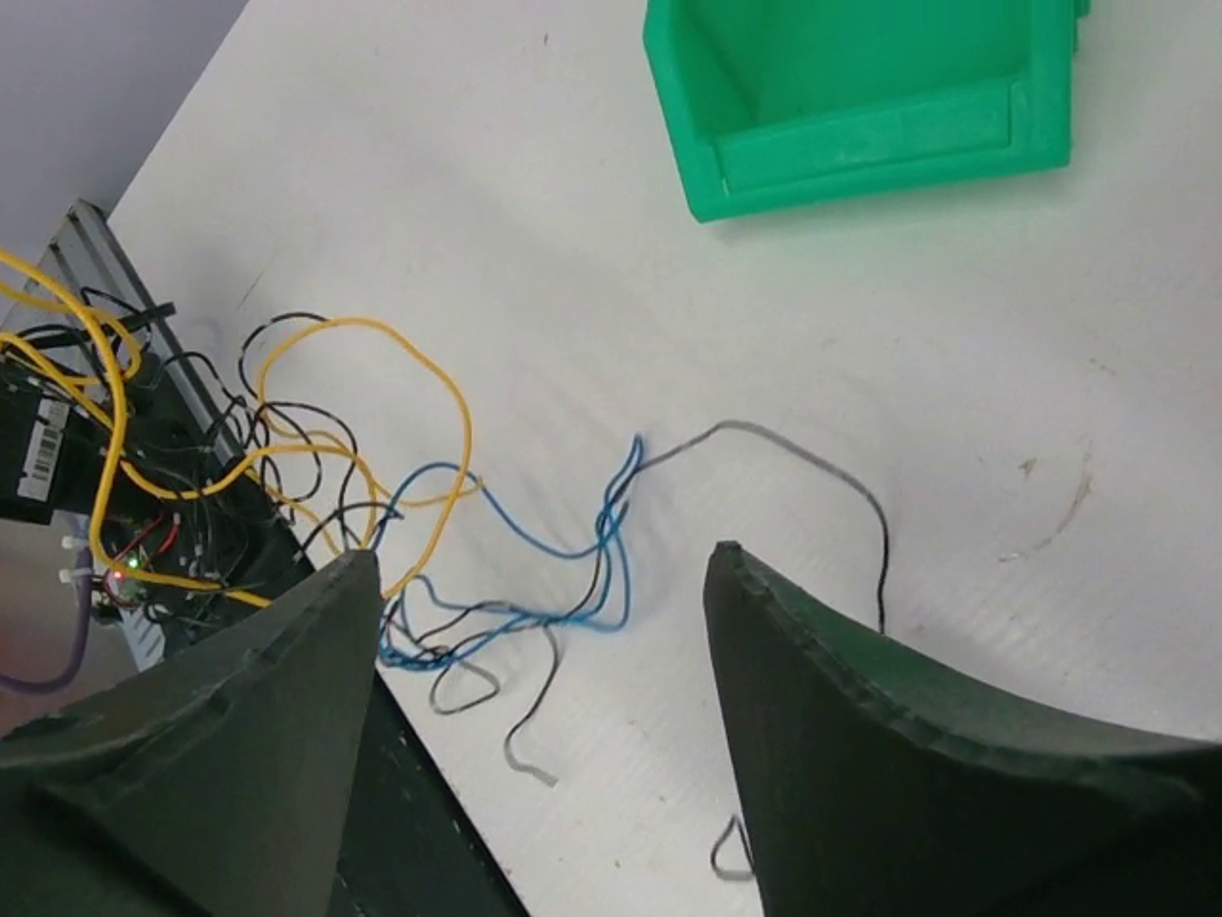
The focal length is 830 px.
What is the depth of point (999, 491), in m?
0.254
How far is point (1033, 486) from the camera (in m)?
0.249
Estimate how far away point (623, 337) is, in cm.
34.3
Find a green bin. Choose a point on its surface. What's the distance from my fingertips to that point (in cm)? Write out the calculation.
Where the fingertips would meet: at (542, 565), depth ≈ 14.9 cm
Green bin: at (860, 113), depth ≈ 25.9 cm
Forward = object depth - fingertip depth = 25.9 - 14.9 = 11.0 cm
Right of the fingertips ≈ 10.0 cm
Down from the fingertips ≈ -12.9 cm
Straight-line distance = sqrt(forward^2 + right^2 + down^2) = sqrt(11.0^2 + 10.0^2 + (-12.9)^2) = 19.7 cm
